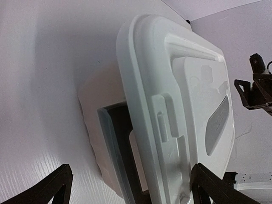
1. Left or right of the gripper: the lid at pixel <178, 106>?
Right.
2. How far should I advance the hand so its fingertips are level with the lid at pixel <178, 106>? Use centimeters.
Something like 0.7 centimeters.
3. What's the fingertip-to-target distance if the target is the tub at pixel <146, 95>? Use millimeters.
The gap is 60 millimeters.
